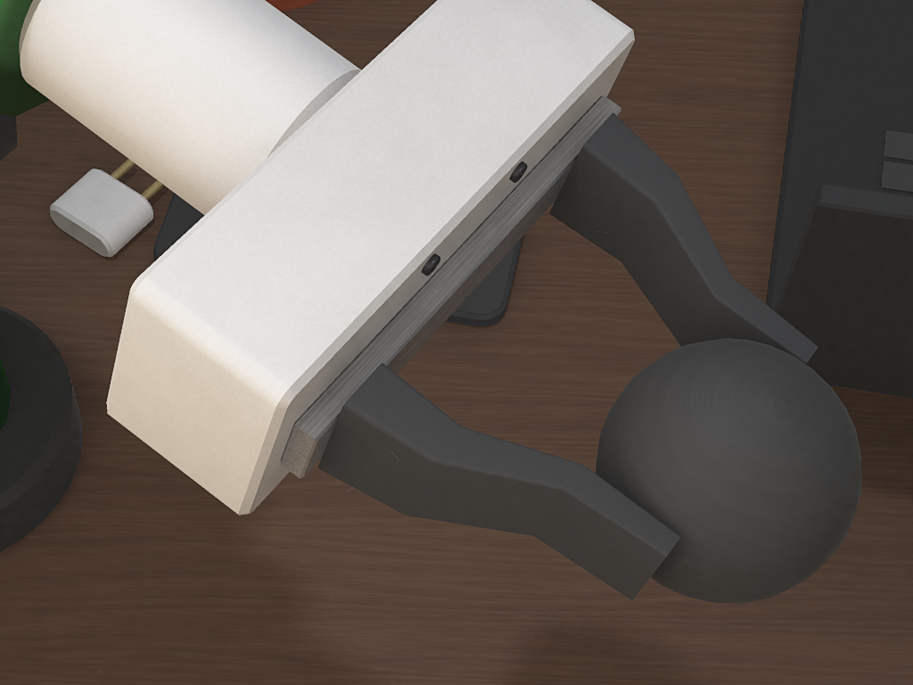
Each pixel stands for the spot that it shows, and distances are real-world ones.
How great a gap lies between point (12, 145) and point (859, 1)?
1.508 ft

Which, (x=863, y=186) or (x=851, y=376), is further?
(x=863, y=186)

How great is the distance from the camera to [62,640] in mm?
764

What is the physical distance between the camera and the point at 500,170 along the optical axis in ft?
1.36

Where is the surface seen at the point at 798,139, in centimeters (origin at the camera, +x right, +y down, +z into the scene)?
(15.8, -9.4, 89.9)

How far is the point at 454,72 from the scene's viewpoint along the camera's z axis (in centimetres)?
42.4

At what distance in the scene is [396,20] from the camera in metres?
0.96

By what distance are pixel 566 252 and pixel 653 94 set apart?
0.11m

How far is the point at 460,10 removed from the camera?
0.43 meters

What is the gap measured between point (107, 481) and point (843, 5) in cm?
42.6

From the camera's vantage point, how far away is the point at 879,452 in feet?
2.67

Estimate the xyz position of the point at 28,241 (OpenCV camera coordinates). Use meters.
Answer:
(-0.193, -0.046, 0.878)

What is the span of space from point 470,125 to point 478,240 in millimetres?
25

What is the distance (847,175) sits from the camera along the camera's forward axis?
88.7 cm

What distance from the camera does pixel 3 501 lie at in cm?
76.2

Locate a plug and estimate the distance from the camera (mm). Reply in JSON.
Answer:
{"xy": [104, 210], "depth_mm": 868}

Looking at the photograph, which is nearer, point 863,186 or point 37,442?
point 37,442

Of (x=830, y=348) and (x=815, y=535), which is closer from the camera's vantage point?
(x=815, y=535)
